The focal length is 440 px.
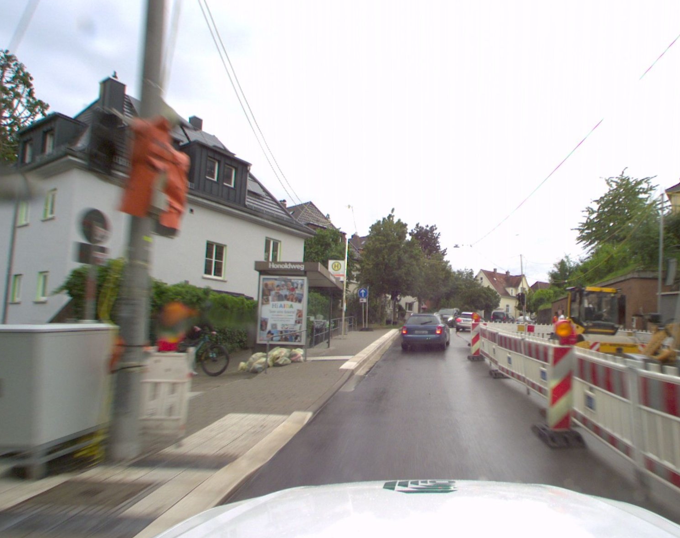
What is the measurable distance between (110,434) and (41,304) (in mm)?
15061

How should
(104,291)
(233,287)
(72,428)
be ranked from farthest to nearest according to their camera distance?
(233,287), (104,291), (72,428)

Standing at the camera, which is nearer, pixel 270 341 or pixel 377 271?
pixel 270 341

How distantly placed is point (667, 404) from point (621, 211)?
4099 cm

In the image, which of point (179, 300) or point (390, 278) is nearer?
point (179, 300)

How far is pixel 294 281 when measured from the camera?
12.7m

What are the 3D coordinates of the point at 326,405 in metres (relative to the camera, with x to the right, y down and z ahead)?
(-0.20, 2.25, 7.37)

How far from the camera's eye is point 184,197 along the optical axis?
5.57 m

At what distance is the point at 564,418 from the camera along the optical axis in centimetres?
484

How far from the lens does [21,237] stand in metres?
19.6

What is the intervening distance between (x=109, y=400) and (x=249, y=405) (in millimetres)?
2573

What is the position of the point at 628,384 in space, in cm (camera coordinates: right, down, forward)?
(263, 102, 358)

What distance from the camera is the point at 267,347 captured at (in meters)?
12.6

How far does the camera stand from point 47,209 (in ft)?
61.1

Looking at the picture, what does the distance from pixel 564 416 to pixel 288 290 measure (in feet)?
29.2

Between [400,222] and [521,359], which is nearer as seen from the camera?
[521,359]

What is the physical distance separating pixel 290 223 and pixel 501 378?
56.0 feet

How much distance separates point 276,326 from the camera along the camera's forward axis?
41.3 feet

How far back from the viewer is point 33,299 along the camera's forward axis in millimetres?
18115

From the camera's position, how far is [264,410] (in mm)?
6758

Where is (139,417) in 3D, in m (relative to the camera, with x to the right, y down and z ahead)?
(-2.02, 1.53, 4.85)

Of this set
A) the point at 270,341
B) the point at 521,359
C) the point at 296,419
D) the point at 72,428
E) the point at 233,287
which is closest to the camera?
the point at 72,428

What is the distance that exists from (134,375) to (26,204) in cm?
1870
